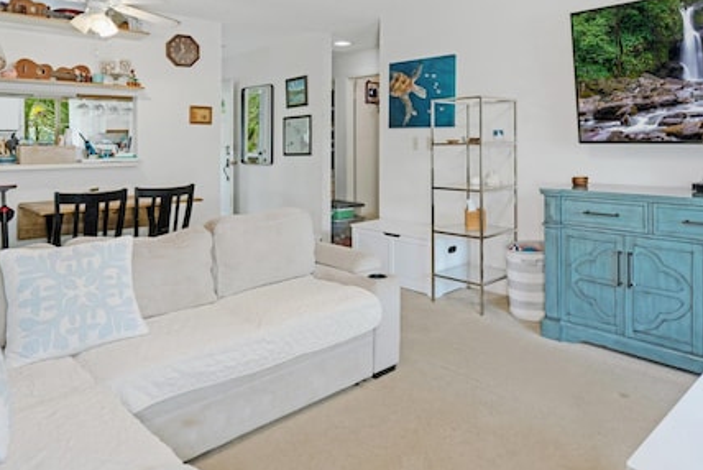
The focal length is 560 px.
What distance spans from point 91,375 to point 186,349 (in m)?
0.33

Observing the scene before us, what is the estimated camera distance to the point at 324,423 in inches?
99.8

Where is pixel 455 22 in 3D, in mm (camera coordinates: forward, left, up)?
(4684, -891, 1797)

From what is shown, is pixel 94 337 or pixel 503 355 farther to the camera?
pixel 503 355

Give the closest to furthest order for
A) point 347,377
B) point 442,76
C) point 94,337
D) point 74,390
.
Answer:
1. point 74,390
2. point 94,337
3. point 347,377
4. point 442,76

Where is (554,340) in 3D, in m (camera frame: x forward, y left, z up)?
(3.48, -1.31, -0.68)

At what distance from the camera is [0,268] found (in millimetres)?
2259

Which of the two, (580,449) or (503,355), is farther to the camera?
(503,355)

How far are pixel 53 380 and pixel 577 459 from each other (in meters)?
1.94

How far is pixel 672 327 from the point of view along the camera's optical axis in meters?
2.94

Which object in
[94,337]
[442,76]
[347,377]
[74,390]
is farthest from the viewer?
[442,76]

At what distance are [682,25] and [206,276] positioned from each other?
2.92 m

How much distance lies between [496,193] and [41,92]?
391 centimetres

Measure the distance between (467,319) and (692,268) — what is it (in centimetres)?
159

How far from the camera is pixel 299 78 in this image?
6.66 meters

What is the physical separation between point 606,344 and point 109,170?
444 centimetres

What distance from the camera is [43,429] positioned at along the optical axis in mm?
1652

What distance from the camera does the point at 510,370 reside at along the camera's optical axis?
10.0 feet

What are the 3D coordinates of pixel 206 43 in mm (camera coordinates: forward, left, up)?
(5730, 1403, 1880)

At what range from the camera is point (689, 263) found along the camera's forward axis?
9.33ft

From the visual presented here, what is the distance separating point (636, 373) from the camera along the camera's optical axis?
2.92 metres

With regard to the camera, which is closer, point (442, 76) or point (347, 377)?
point (347, 377)

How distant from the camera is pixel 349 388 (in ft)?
9.44
